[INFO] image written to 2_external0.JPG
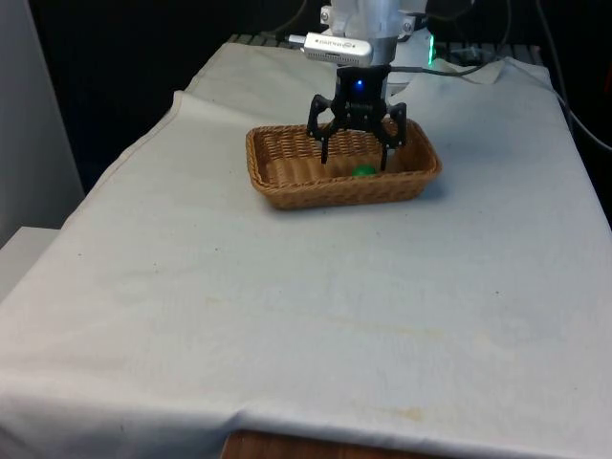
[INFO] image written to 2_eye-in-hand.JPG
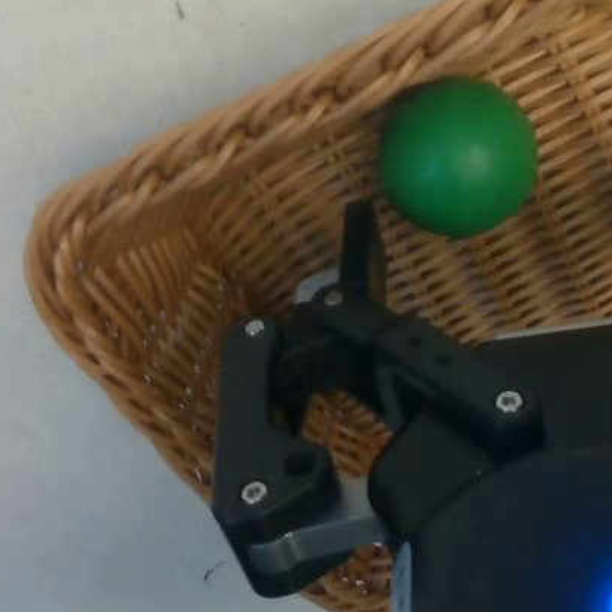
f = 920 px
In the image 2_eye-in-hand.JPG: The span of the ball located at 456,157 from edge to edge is 1.7 inches.
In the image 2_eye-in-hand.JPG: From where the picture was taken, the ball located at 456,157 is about 9.3 inches away.
